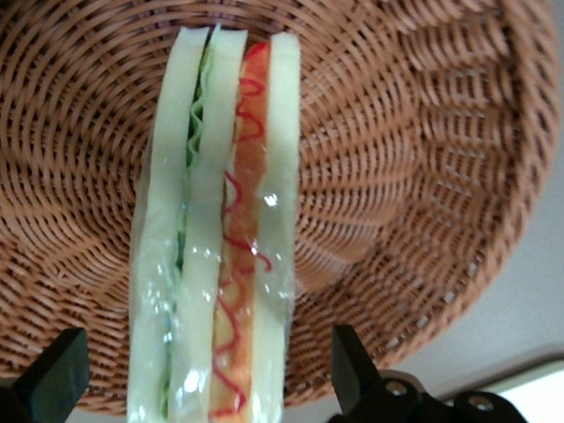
need distance point (448, 160) to point (409, 212)
Use inches. ~1.5 inches
Compare the depth of point (96, 322) and point (262, 319). Which is farther? point (96, 322)
What's the range from the camera to point (448, 160), in inches? ~8.2 inches
From the camera, how far is point (175, 399), in inches? ~5.2 inches
Estimate the distance from the camera to point (409, 212). Use inches. ~9.1 inches
camera to point (273, 379) distance pls
Use inches. ~5.5 inches
Quick one: depth of point (20, 229), in inches? ~8.2 inches
